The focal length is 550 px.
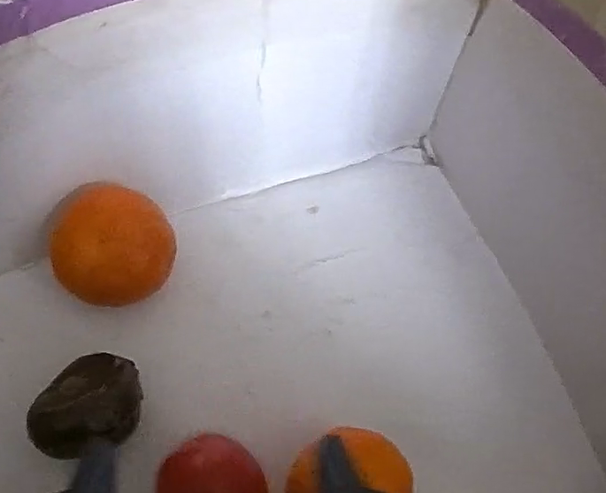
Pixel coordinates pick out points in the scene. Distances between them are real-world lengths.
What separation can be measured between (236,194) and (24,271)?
0.095m

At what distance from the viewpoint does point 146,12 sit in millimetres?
149

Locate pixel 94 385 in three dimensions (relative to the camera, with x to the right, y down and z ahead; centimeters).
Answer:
(-6.6, 4.4, 16.1)

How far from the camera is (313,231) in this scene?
23.0 cm

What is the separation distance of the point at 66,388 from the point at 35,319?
46 mm

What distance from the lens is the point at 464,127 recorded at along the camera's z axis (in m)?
0.233

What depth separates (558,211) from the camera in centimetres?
19.9

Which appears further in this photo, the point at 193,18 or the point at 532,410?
the point at 532,410

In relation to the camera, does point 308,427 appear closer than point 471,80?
Yes

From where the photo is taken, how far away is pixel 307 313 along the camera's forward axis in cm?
21.1

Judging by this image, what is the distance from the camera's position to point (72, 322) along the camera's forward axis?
0.194 meters

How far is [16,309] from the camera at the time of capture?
193 mm

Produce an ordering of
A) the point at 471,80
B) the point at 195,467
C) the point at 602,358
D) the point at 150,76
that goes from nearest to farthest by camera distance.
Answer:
the point at 195,467
the point at 150,76
the point at 602,358
the point at 471,80

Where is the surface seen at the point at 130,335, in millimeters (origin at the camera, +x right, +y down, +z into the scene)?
(-64, 33, 195)

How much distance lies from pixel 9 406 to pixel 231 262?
104 mm

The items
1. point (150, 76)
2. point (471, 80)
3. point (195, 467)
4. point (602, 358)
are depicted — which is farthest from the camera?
point (471, 80)

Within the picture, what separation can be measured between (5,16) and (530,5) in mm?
170

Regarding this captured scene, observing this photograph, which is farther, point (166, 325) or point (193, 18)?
point (166, 325)

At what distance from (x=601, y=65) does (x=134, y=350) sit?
7.73 inches

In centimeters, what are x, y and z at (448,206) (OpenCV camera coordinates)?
(6.8, -2.0, 25.0)

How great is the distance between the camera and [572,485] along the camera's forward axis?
7.58 inches

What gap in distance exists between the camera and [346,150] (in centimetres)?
24.3

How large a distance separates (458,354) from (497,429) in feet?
0.114
